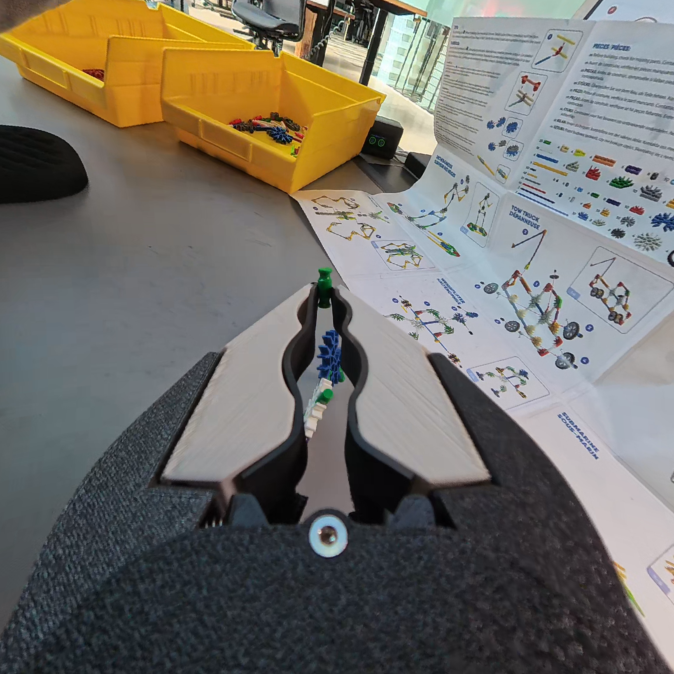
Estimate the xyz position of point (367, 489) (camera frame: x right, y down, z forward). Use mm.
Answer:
(7, 34, 76)

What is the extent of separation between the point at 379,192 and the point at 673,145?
346 millimetres

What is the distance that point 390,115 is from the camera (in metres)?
3.94

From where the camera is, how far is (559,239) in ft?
1.09

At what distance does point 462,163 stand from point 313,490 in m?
0.44

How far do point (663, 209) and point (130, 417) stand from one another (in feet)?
1.35

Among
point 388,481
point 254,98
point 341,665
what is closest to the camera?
point 341,665

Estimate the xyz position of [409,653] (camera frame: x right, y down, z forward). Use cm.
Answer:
(0.9, 3.9, 4.3)

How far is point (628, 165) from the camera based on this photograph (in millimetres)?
277

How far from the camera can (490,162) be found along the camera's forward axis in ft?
1.26

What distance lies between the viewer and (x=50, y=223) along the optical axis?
28.0cm

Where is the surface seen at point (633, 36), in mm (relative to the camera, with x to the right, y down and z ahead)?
(234, -239, 259)

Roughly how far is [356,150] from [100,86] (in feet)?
1.26

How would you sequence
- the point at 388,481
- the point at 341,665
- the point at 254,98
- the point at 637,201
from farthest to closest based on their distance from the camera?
the point at 254,98 → the point at 637,201 → the point at 388,481 → the point at 341,665

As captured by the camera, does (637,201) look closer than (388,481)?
No

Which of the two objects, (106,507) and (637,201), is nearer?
(106,507)

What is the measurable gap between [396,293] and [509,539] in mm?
311

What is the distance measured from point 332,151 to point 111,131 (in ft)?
0.97

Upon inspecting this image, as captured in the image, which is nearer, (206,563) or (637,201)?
(206,563)

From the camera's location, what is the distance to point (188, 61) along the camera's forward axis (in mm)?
410

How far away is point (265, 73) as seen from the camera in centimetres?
54.8

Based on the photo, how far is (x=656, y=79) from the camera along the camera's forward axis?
0.834 feet

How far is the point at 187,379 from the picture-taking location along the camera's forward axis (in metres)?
0.09
